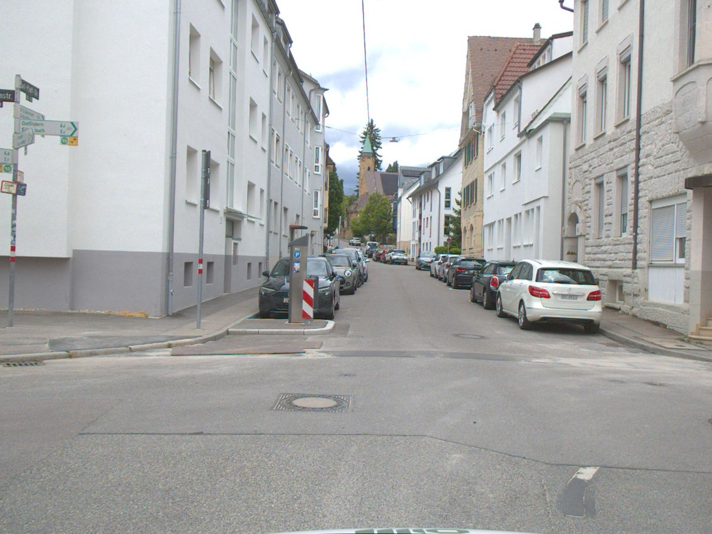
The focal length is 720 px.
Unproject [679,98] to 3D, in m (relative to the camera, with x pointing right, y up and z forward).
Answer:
(6.99, 3.46, 15.31)

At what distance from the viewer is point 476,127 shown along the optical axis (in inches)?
2019

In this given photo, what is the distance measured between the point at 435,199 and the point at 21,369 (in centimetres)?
7020

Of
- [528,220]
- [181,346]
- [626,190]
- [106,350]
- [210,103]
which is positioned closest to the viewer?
[106,350]

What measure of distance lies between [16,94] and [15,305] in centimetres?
417

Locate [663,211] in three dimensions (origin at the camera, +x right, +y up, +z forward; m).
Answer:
(7.61, 1.32, 17.60)

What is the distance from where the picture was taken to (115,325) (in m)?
13.6

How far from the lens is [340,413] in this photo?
6.86 metres

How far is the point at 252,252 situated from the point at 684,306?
1495 centimetres

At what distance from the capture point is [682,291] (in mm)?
16255

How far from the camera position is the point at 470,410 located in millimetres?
7137

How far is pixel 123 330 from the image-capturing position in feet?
42.8

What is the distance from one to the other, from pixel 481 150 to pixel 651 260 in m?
34.1

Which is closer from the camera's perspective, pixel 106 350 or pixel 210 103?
pixel 106 350

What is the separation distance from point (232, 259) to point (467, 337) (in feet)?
34.8

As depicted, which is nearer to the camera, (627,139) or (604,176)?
(627,139)

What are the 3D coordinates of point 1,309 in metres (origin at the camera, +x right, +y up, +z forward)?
(-7.38, -0.84, 15.15)

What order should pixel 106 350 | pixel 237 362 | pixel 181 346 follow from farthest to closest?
pixel 181 346 > pixel 106 350 > pixel 237 362

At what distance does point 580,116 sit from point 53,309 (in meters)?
18.2

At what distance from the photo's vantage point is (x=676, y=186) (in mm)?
16490

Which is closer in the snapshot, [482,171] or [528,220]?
[528,220]

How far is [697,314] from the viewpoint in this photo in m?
14.8

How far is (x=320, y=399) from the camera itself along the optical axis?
745cm
